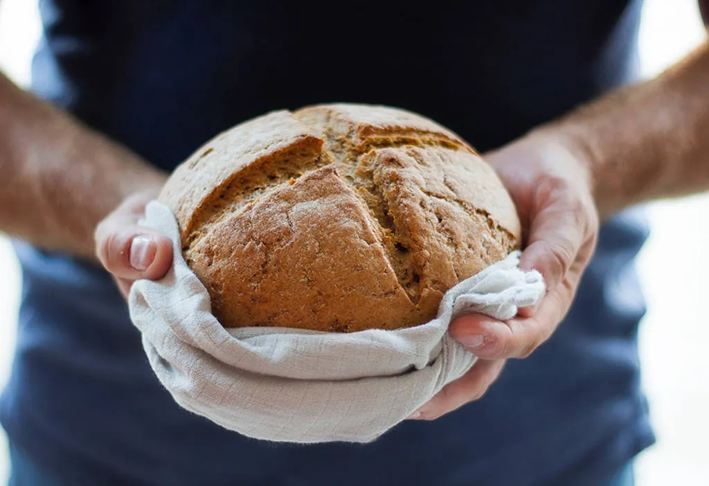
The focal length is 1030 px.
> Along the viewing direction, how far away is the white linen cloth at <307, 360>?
Maybe 0.621 metres.
